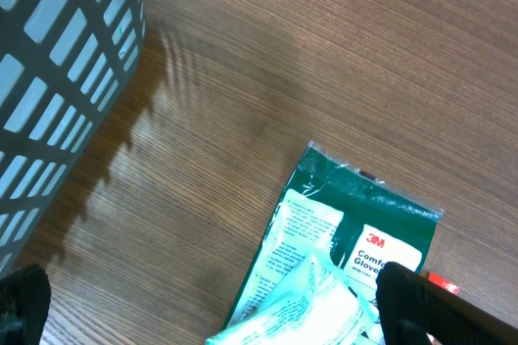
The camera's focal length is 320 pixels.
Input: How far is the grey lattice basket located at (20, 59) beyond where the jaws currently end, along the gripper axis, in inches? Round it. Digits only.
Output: 2
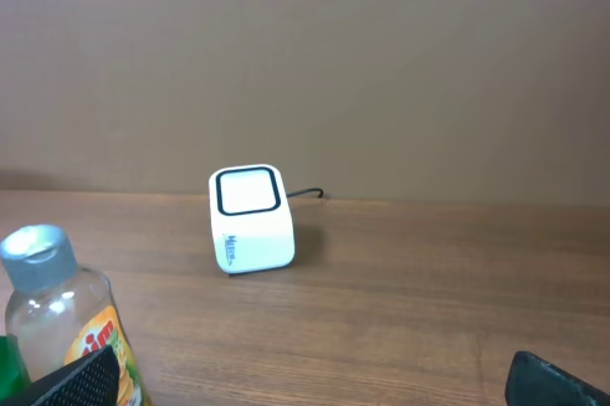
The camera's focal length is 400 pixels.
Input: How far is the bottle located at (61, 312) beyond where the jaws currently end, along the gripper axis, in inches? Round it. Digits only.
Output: 4
